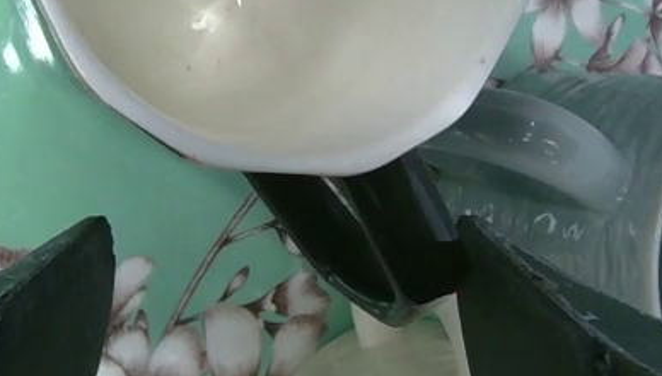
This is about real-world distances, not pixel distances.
Please determine how far apart the spot at (272, 231) and the spot at (575, 221) are. Answer: approximately 8.7cm
Please determine how far apart the spot at (65, 79) and the spot at (359, 146) are. Answer: approximately 11.8cm
Please determine how far apart the spot at (215, 139) and the spot at (91, 240) are. Answer: approximately 4.6cm
Taking 8.9cm as the threshold, is the spot at (60, 291) beyond it from the camera? Answer: yes
